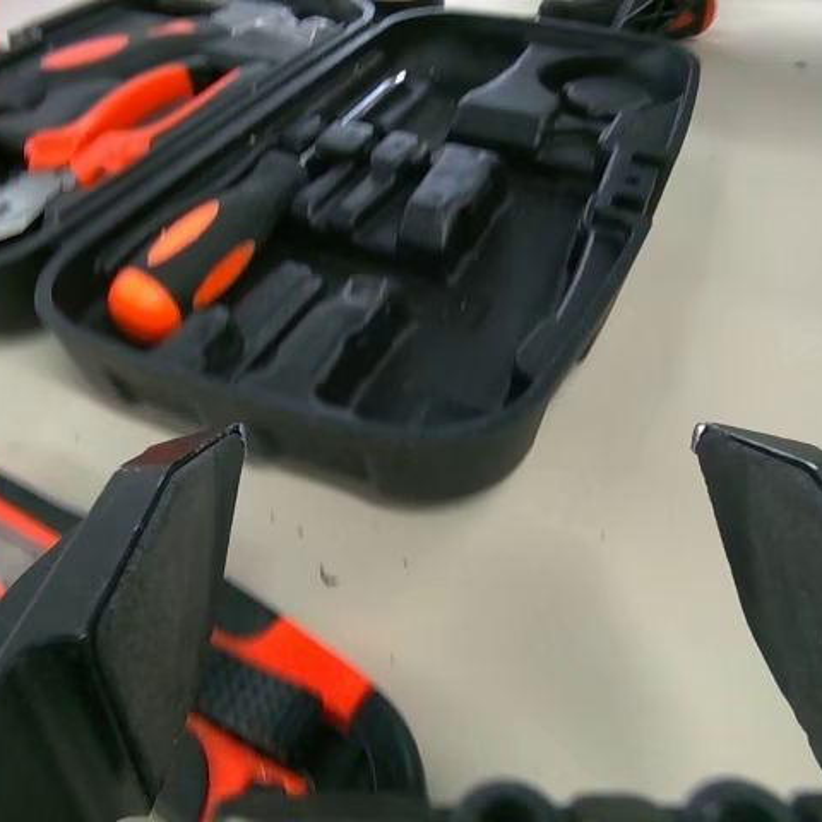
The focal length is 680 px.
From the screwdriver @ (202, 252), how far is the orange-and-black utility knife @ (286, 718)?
13.0 centimetres
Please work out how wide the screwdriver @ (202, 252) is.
2.4 centimetres
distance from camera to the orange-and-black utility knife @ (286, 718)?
10.9 centimetres
